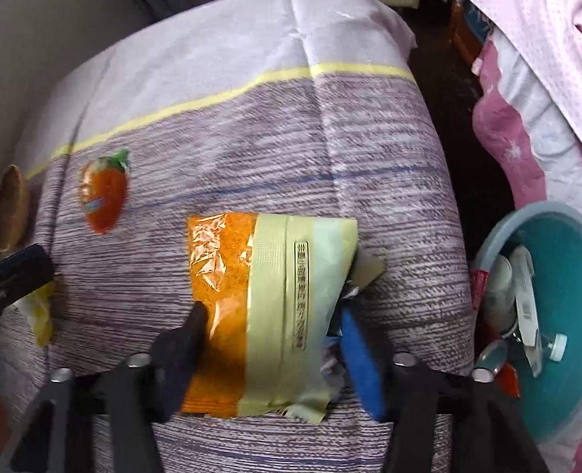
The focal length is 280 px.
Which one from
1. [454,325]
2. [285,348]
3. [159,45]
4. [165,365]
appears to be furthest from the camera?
[159,45]

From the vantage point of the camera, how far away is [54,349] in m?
0.161

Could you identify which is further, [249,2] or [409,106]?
[249,2]

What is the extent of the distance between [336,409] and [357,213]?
105mm

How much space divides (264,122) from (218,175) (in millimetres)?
48

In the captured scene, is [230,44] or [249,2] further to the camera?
[249,2]

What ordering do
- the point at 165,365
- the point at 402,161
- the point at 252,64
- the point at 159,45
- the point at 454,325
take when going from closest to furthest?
the point at 165,365 < the point at 454,325 < the point at 402,161 < the point at 252,64 < the point at 159,45

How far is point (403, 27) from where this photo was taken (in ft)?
0.896

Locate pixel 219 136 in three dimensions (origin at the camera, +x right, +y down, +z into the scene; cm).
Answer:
(-4.8, -6.8, 17.8)

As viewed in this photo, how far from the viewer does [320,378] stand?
10.7 centimetres

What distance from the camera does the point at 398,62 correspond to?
0.178 meters

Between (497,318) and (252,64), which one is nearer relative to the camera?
(252,64)

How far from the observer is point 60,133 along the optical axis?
9.47 inches

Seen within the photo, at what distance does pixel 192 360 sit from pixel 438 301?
11.9 centimetres

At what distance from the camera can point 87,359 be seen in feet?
0.510

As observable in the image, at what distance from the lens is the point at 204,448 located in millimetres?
126

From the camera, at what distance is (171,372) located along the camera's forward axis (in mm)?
70

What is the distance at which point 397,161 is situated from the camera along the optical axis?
152mm

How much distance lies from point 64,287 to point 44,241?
0.207 ft

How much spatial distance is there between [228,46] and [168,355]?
25.8cm

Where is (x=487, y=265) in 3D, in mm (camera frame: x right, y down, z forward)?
(151, 22, 174)

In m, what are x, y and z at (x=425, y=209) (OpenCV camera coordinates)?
(0.075, -0.015, 0.142)

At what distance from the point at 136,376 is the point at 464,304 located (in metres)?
0.155
